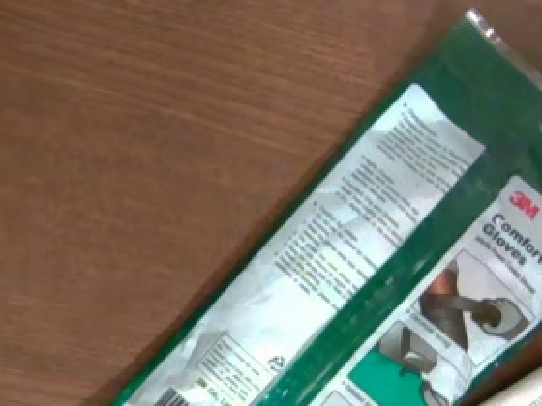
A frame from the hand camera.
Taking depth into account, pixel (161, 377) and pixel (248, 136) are 5.2 in apart.
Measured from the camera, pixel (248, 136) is 13.1 in away.
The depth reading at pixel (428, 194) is 13.3 in.
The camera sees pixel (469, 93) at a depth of 13.6 in.
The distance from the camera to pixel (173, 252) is 12.7 in.
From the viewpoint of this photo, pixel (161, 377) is 12.3 in away.
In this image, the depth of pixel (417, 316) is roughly 13.0 in.
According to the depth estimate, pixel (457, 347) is 13.0 in from the camera.
